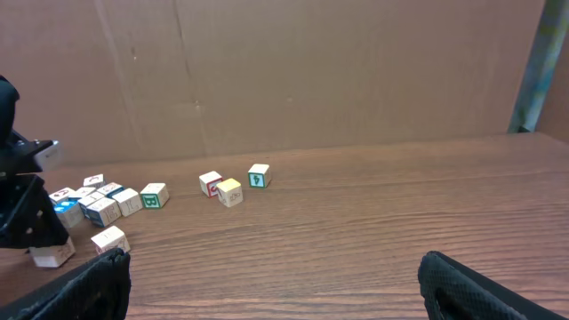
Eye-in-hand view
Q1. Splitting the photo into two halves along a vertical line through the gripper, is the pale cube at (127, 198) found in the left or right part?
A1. left

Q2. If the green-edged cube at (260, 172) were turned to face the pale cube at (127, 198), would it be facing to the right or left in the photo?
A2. left

